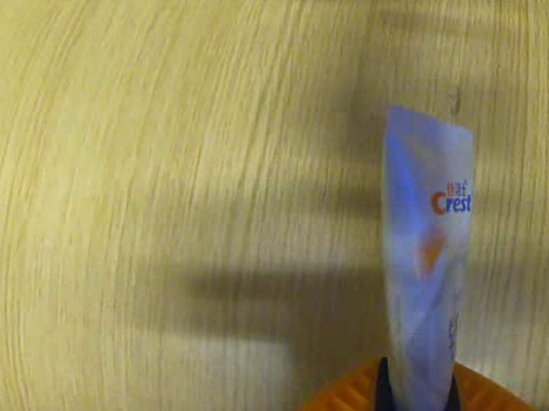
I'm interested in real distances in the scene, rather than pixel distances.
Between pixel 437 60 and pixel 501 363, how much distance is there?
6.70 inches

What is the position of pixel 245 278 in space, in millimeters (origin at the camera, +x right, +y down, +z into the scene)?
(-14, 37, 199)

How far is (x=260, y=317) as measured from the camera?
0.643ft

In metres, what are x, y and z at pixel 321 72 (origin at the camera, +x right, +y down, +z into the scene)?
(0.020, -0.072, 0.205)

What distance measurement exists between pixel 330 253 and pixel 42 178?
0.537 feet

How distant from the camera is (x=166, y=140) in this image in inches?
8.44

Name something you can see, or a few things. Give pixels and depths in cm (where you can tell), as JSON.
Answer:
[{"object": "toothpaste tube", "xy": [425, 252]}, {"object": "desk", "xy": [81, 197], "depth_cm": 21.9}]

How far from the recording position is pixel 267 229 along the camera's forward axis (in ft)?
0.66

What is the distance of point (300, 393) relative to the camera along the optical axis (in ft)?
0.62

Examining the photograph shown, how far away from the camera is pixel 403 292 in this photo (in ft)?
0.35

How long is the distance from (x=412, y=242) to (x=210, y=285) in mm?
120

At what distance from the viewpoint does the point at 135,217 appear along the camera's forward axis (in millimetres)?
212

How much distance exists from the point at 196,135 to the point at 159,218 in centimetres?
4.8

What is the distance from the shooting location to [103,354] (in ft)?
0.68

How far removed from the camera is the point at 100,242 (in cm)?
21.4
